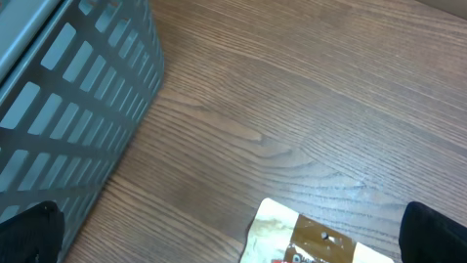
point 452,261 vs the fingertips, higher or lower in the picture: Lower.
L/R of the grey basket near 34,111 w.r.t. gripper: Left.
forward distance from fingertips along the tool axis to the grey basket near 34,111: 3.0 in.
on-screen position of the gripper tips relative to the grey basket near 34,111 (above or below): Below.
